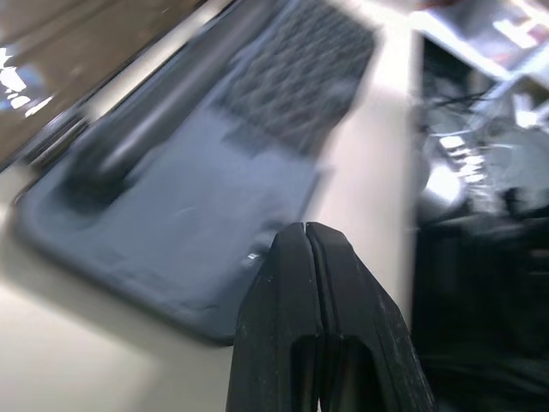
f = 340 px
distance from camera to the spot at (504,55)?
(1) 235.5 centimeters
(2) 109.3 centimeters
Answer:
2
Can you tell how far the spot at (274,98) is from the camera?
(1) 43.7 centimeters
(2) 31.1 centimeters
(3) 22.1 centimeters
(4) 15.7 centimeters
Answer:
4
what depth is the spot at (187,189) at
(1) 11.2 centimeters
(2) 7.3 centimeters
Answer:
1
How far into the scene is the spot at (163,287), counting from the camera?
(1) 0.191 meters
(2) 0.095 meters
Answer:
2
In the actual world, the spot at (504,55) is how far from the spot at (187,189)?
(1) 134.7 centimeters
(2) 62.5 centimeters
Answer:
1
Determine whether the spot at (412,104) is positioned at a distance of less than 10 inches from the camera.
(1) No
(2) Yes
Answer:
2
